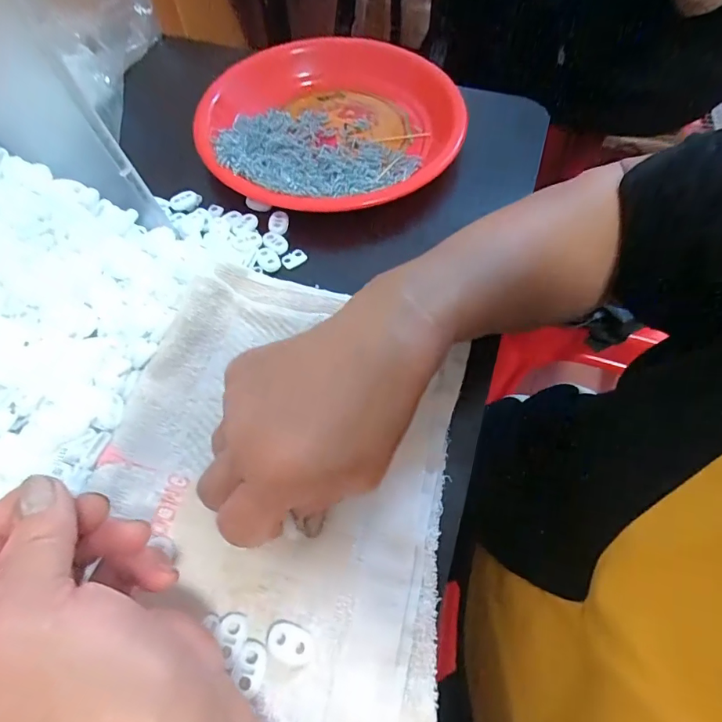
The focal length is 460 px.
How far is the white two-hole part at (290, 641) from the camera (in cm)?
21.8
